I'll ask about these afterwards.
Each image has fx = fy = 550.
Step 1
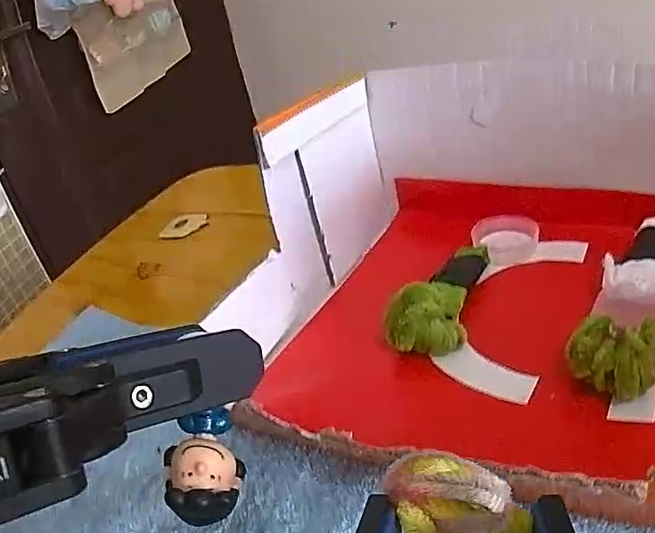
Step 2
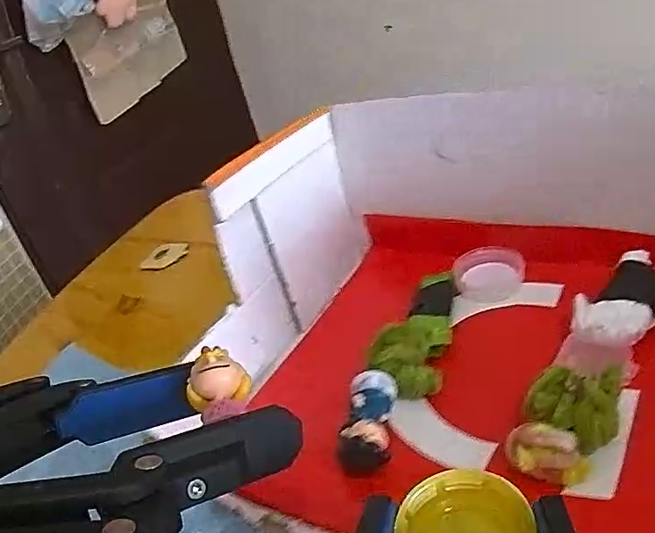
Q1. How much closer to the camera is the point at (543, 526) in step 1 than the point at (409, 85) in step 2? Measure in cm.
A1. 115.2 cm

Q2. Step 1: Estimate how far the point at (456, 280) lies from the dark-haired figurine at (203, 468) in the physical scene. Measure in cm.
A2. approx. 18.4 cm

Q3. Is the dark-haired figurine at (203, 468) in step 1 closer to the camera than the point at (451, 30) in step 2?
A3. yes

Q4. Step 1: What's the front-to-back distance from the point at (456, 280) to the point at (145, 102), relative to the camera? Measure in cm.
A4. approx. 99.4 cm

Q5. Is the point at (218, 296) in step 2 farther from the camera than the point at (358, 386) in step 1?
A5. yes

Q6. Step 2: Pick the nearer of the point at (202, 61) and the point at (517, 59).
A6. the point at (517, 59)

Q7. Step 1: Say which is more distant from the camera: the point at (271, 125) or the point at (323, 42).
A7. the point at (323, 42)

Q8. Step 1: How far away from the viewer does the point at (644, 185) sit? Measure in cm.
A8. approx. 26.4 cm

